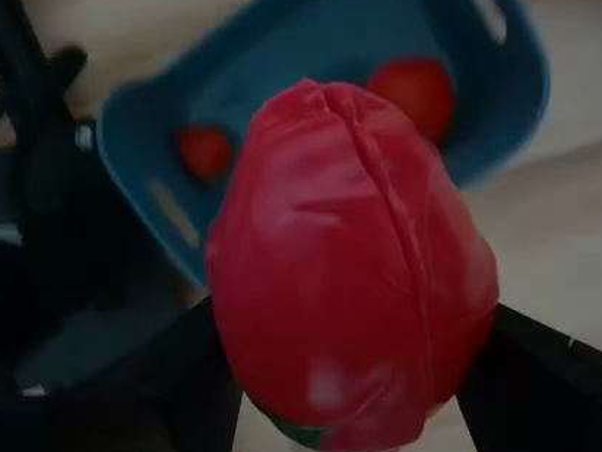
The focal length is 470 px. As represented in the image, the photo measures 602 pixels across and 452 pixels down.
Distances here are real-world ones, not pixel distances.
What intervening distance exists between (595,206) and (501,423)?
0.652 feet

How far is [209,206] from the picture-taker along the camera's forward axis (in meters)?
0.228

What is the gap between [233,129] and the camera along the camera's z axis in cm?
23.3

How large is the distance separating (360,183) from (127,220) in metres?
0.179

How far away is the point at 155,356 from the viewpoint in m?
0.070

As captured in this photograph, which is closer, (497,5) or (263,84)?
(497,5)

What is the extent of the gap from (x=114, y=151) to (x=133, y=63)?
68 millimetres

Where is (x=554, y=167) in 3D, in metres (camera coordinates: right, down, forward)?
(0.125, -0.029, 0.232)

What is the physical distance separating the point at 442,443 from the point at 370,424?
24.2 centimetres

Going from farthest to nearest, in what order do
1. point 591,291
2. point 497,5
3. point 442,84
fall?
1. point 591,291
2. point 442,84
3. point 497,5

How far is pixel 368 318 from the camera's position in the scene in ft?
0.228

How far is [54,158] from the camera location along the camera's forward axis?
210 mm

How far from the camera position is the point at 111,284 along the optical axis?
234 mm

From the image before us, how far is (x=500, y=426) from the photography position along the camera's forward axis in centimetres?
7.9

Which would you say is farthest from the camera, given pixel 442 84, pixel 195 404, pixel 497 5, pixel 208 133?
pixel 208 133

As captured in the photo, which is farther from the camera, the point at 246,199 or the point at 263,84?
the point at 263,84

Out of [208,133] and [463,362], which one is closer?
[463,362]

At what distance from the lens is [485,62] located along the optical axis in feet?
0.620

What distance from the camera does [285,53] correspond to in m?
0.222

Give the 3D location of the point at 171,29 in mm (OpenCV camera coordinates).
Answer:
(-63, -94, 227)

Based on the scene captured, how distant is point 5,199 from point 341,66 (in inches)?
6.64

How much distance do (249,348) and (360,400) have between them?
0.019 m

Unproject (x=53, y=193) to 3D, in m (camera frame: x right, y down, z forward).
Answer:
(-0.113, -0.015, 0.214)
